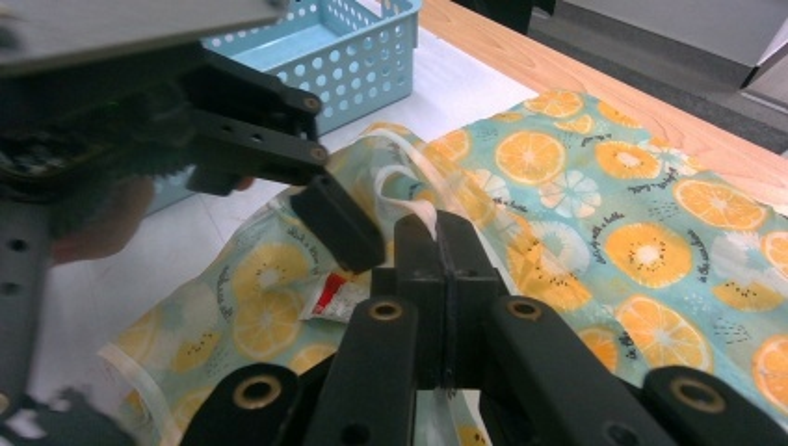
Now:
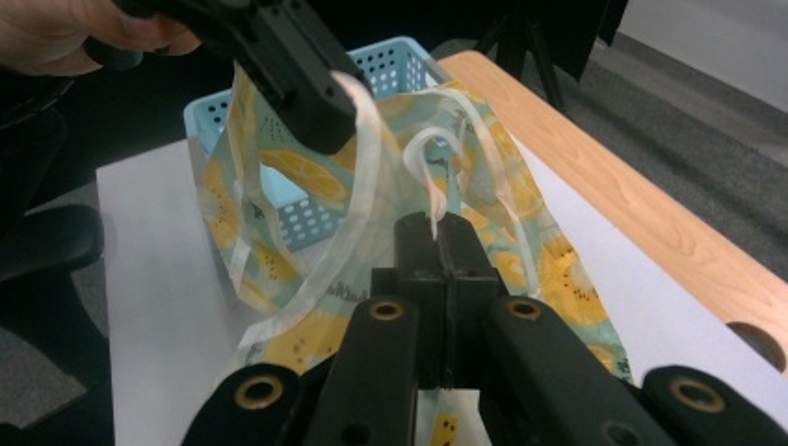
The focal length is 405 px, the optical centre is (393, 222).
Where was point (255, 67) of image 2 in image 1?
moved
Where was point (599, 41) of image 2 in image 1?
[539, 11]
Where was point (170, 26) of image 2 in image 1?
moved
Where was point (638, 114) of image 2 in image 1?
hidden
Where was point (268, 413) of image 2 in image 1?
on the gripper
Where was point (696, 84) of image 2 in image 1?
[639, 42]
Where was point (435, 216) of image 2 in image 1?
moved
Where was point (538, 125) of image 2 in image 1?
[485, 41]
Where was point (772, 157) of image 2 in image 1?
[720, 103]
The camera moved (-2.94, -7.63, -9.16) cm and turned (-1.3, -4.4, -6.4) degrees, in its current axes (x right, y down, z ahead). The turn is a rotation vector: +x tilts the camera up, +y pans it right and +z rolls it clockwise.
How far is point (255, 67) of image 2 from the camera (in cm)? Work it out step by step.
Same point in image 1: it moved, so can't triangulate
Depth ≈ 11.5 cm
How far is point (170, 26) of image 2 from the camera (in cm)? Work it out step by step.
Same point in image 1: it moved, so can't triangulate
Depth ≈ 12.0 cm
